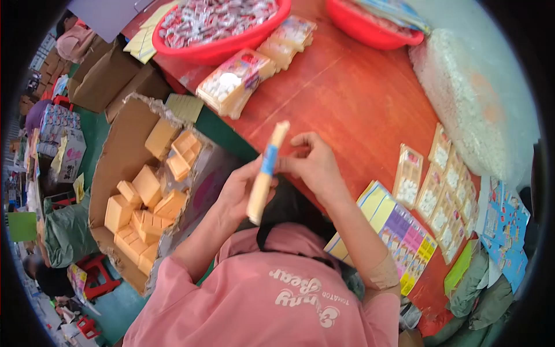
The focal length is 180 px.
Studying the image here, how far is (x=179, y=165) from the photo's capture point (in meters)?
0.479

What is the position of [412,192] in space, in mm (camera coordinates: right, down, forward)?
(321, 24, 315)

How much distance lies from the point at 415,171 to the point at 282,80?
1.217 feet

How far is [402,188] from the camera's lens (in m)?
0.317

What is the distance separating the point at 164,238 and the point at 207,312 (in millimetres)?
266

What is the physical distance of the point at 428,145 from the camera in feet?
1.062

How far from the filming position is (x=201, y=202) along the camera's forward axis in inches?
15.89

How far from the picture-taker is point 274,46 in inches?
11.43

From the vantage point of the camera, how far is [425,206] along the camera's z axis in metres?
0.312

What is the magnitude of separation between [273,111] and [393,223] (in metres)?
0.358

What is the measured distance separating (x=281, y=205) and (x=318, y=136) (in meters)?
0.194

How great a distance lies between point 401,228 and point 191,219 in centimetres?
49.6

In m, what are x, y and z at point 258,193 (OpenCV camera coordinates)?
(-0.018, 0.014, 0.223)

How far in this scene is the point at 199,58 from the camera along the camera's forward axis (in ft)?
0.991

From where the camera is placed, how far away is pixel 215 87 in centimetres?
26.6

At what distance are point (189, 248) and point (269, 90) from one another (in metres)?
0.347

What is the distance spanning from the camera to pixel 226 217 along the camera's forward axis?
0.917 ft

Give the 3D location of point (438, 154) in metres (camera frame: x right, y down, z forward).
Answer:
(0.445, -0.075, 0.315)
